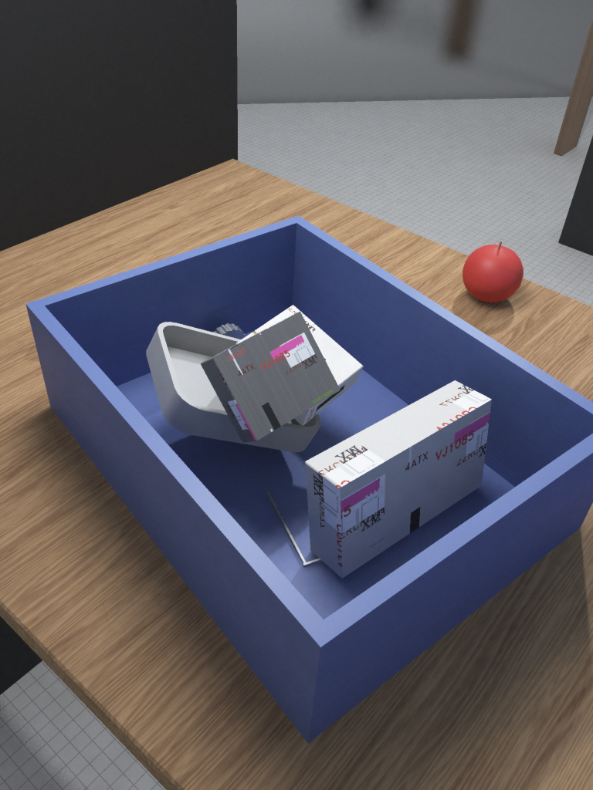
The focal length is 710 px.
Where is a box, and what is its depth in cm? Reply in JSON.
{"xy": [270, 377], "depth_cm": 54.4}
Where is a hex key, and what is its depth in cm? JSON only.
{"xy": [290, 535], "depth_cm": 58.2}
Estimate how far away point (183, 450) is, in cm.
65.3
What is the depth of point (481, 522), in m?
0.455
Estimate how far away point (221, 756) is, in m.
0.455
